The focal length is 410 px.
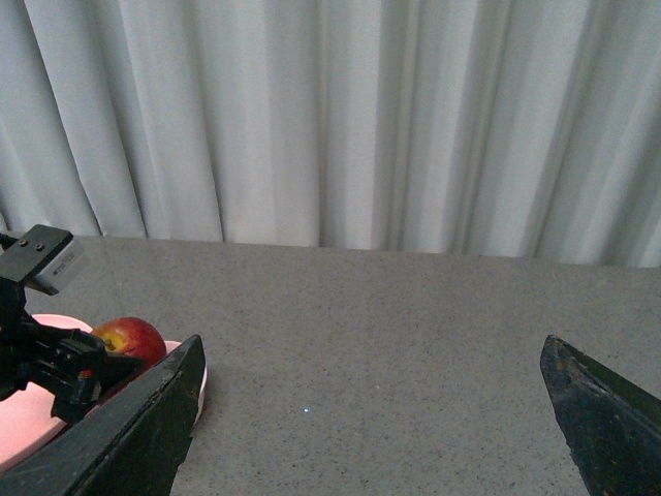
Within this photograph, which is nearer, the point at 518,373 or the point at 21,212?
the point at 518,373

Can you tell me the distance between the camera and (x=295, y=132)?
2.083ft

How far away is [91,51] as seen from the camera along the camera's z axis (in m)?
0.591

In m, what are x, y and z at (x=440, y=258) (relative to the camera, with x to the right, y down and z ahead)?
(0.189, 0.010, 0.714)

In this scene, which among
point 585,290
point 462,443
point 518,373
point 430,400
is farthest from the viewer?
point 585,290

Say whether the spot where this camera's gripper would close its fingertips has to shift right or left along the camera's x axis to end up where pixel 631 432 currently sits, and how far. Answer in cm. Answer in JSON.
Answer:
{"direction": "right", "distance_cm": 4.6}

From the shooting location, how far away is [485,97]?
24.65 inches

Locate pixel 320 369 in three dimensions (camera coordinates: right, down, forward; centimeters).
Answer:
(-1.2, 13.7, 48.4)

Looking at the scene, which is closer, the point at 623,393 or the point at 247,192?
the point at 623,393

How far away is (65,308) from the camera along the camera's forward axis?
58.3cm

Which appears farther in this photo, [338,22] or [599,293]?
[599,293]

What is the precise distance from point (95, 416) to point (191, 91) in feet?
2.053

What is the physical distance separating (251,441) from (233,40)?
51.7 cm

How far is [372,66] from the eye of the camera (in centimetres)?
57.8

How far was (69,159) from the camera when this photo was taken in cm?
68.5

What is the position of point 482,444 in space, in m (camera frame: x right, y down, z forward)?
(0.148, 0.187, 0.398)

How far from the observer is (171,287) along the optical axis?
62.7cm

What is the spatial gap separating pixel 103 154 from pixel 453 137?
55.6cm

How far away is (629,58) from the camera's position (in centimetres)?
56.7

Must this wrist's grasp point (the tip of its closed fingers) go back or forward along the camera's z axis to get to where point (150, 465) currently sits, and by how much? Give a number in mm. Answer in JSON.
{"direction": "back", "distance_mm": 24}

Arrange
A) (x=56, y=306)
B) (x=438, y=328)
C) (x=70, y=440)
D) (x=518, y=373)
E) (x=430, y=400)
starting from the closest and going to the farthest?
(x=70, y=440)
(x=430, y=400)
(x=518, y=373)
(x=438, y=328)
(x=56, y=306)

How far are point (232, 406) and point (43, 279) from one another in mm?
237

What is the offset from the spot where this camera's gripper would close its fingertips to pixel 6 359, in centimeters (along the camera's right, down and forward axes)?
(-22.3, 4.8, 17.0)

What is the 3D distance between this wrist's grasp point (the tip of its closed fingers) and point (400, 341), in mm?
442

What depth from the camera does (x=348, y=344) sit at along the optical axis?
1.711ft

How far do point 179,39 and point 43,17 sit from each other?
0.587 ft

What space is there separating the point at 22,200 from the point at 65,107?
0.236 m
